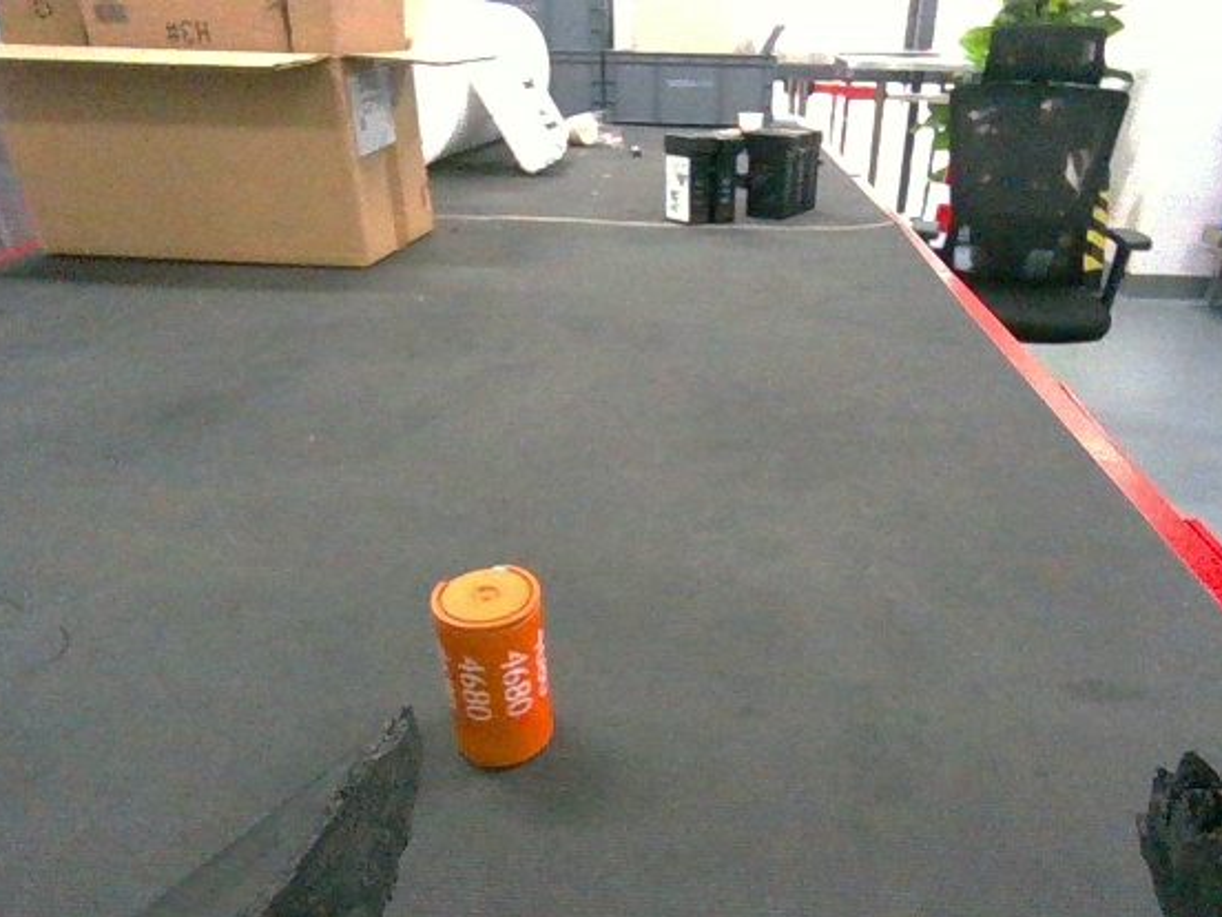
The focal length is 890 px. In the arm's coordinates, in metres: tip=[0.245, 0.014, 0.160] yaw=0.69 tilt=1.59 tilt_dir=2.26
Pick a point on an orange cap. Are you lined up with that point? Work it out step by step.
Orange cap: pixel (494, 667)
Going straight down, the gripper lands: below the picture
Error right in the picture ≈ -0.086 m
Error up in the picture ≈ 0.219 m
Picture right, in the arm's axes = (cos(yaw), sin(yaw)) = (cos(0.69), sin(0.69)) = (0.771, 0.637)
Picture up, in the arm's axes = (-sin(yaw), cos(yaw)) = (-0.637, 0.771)
Move = error right · picture right + error up · picture up = -0.086 · (0.771, 0.637) + 0.219 · (-0.637, 0.771) = (-0.206, 0.114) m
Goal = tip + move = (0.245, 0.014) + (-0.206, 0.114) = (0.039, 0.128) m
Distance to move = √((-0.206)² + 0.114²) = 0.235 m
Lined up (within 0.02 m)? 0.235 ≥ 0.02, so no
